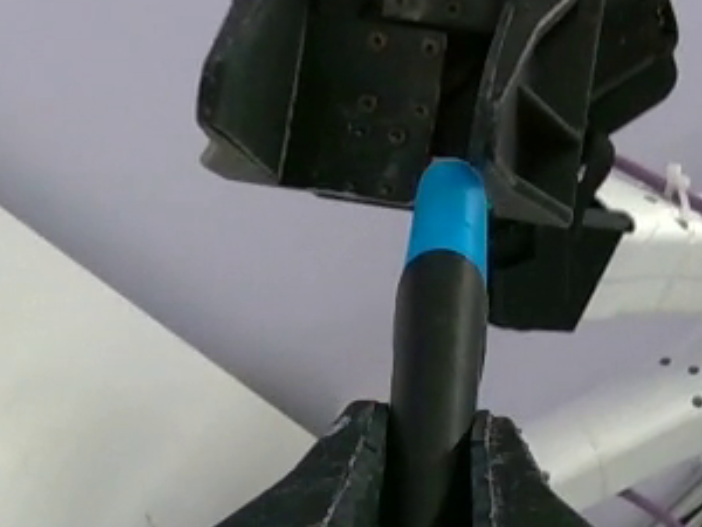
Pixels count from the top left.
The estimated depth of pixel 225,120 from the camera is 19.8 centimeters.
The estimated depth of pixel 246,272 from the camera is 82.0 centimeters.
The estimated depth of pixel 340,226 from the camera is 79.7 centimeters.
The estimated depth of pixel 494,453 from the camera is 11.8 centimeters.
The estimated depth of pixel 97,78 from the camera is 79.0 centimeters.
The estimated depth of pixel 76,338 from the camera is 69.6 centimeters.
